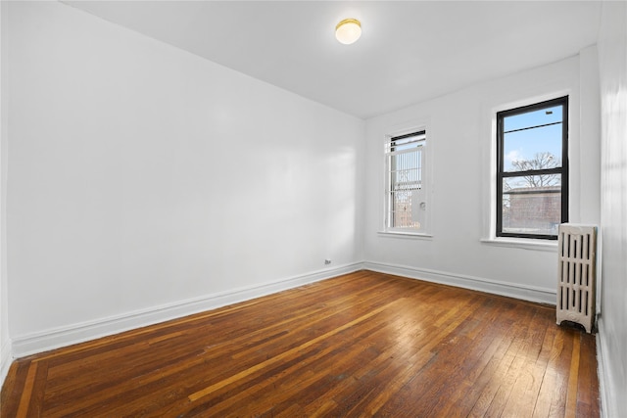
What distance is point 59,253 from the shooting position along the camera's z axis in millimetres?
2193

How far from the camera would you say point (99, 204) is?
7.77ft

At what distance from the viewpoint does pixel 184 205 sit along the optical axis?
2.86 m

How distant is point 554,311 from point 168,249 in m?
4.08

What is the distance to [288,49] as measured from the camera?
114 inches

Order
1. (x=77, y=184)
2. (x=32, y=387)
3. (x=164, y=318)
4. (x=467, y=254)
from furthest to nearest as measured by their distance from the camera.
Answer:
(x=467, y=254) → (x=164, y=318) → (x=77, y=184) → (x=32, y=387)

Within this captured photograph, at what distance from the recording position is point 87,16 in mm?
2324

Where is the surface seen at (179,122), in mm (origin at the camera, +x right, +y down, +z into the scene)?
(-1387, -894, 2834)

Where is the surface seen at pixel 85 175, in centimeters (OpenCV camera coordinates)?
(-193, -28, 231)

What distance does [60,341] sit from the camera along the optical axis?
217 centimetres

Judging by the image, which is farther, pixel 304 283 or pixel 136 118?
pixel 304 283

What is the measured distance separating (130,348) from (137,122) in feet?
6.47

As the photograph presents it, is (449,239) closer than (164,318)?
No

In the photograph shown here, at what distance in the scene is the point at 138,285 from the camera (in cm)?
257

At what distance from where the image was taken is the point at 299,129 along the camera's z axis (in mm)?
4035

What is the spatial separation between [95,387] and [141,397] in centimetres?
36

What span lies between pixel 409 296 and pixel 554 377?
1.69 meters

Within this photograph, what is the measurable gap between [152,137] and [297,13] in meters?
1.77

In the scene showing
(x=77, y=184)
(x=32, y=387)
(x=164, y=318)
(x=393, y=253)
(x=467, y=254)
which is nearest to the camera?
(x=32, y=387)

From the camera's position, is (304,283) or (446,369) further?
(304,283)

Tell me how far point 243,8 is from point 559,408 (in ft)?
11.5

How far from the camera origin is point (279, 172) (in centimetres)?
376

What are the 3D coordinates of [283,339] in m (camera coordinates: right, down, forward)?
(-0.25, 1.10, 2.31)
